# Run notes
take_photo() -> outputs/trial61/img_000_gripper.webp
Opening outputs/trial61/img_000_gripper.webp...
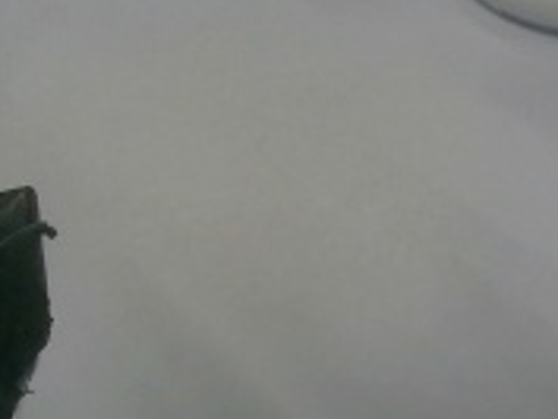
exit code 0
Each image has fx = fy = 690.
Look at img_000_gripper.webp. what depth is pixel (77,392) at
Around 187 millimeters.

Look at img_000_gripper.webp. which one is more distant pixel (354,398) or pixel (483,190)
Pixel (483,190).

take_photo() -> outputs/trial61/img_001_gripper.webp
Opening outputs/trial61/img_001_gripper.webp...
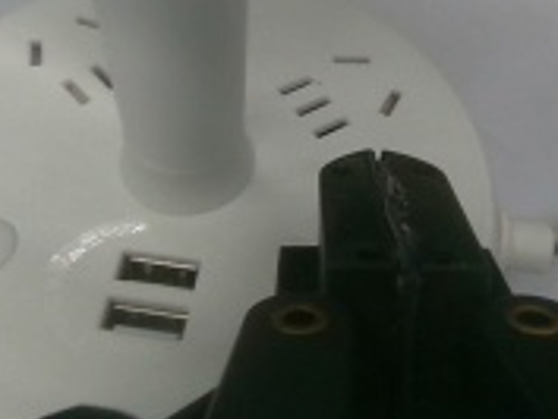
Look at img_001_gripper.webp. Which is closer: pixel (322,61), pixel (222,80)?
Pixel (222,80).

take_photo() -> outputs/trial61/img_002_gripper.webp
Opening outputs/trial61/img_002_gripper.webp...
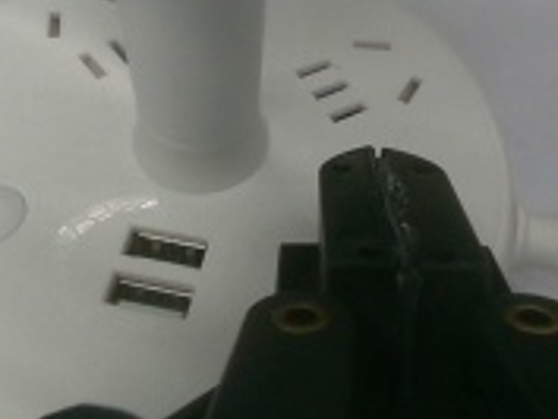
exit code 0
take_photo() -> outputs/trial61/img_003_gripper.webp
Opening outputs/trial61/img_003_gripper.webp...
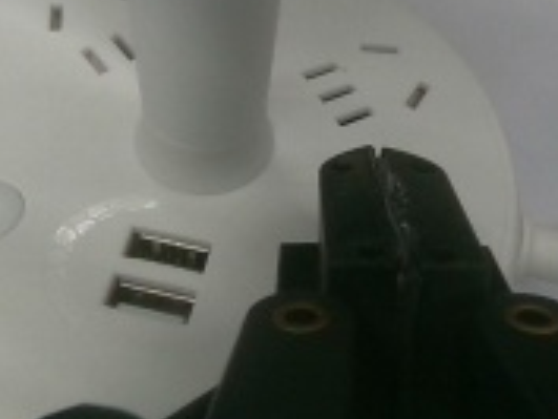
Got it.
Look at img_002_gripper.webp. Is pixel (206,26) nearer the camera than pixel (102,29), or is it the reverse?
Pixel (206,26).

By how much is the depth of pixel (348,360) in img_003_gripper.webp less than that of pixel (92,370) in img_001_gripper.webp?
41 millimeters.

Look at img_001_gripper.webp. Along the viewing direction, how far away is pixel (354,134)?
Around 134 millimeters.

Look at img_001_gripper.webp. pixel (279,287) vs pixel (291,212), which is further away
Pixel (291,212).

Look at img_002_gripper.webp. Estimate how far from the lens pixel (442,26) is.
Around 191 millimeters.

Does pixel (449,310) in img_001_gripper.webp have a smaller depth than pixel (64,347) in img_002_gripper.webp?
Yes.

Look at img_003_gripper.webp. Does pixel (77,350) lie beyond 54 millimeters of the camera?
Yes.

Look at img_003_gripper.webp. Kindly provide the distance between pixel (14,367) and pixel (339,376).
Around 57 millimeters.

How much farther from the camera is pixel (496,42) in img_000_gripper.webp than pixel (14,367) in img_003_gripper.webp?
180 millimeters.

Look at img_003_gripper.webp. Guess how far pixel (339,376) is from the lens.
Around 63 millimeters.

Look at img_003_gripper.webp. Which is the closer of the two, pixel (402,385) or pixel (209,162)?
Pixel (402,385).

